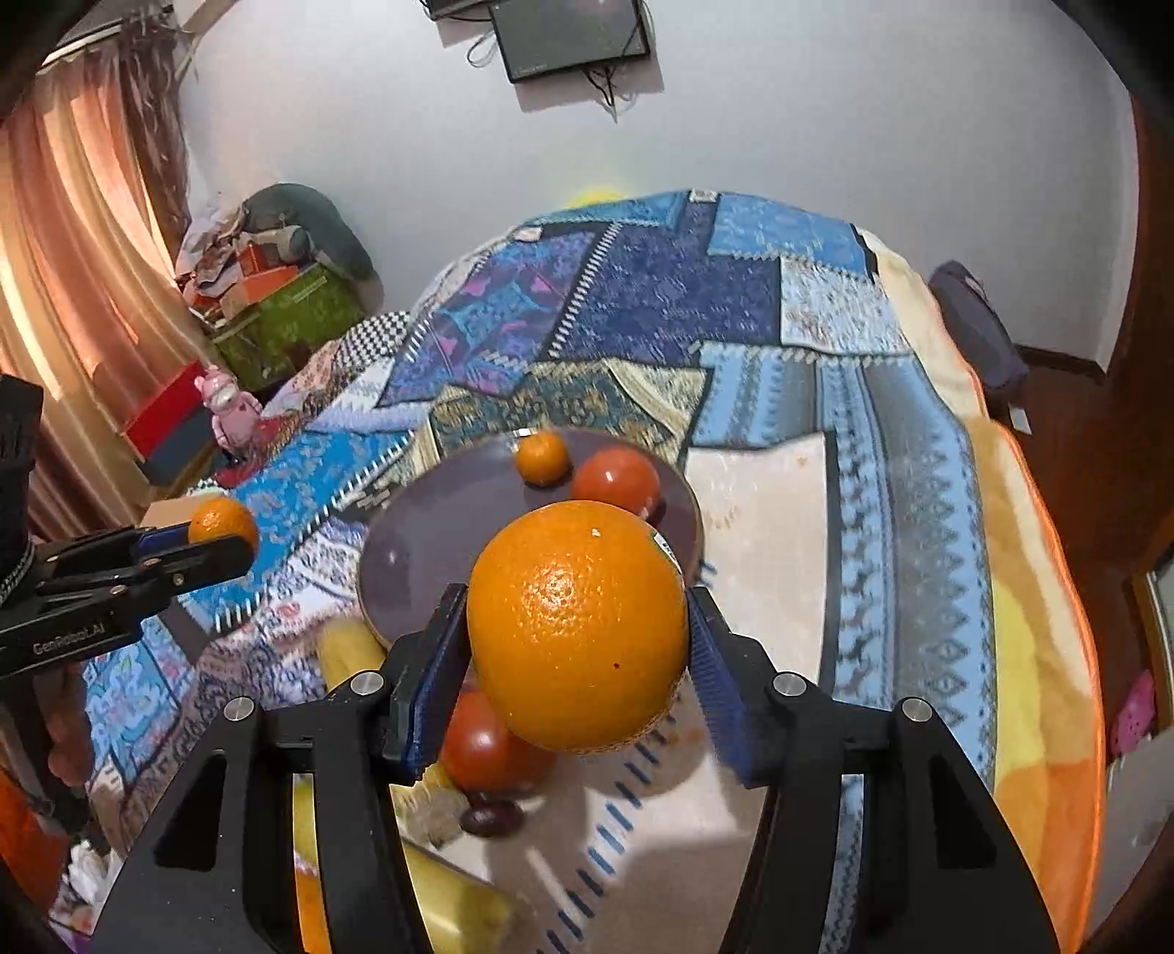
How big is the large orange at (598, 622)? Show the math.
Physical size ≈ 4.8 cm
Opposite edges: (471, 643), (685, 608)
Apparent size = sqrt((685 - 471)^2 + (643 - 608)^2) = 217 px
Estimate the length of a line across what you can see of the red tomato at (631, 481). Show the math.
Physical size ≈ 4.4 cm
Opposite edges: (581, 466), (659, 490)
Apparent size = sqrt((659 - 581)^2 + (490 - 466)^2) = 82 px
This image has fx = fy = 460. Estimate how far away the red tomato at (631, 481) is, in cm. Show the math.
Distance = focal length * physical size / apparent size = 460 * 4.4 / 82 = 24.7 cm
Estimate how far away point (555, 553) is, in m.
0.095
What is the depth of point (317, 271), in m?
1.302
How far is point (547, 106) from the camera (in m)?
0.957
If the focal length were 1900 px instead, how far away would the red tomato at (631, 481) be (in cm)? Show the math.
Distance = focal length * physical size / apparent size = 1900 * 4.4 / 82 = 102.0 cm
